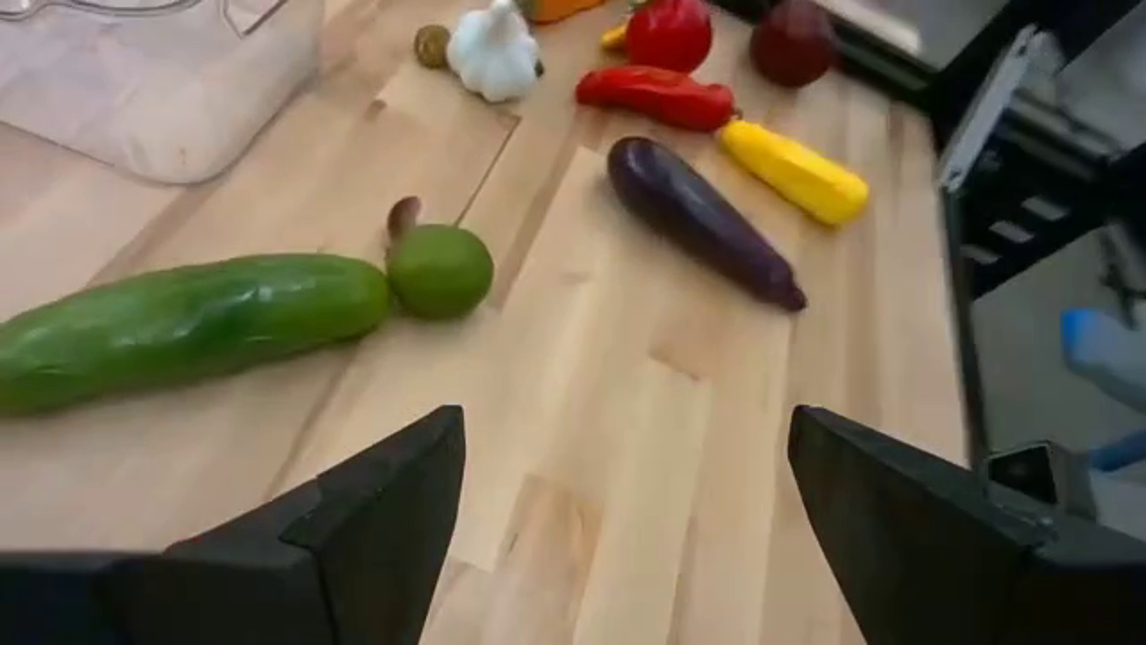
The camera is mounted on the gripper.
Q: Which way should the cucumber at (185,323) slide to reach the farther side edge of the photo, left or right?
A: right
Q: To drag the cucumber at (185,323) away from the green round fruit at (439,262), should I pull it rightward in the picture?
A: no
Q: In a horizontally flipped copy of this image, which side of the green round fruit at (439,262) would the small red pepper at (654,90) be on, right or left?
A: left
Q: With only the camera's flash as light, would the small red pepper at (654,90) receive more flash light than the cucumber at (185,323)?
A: no
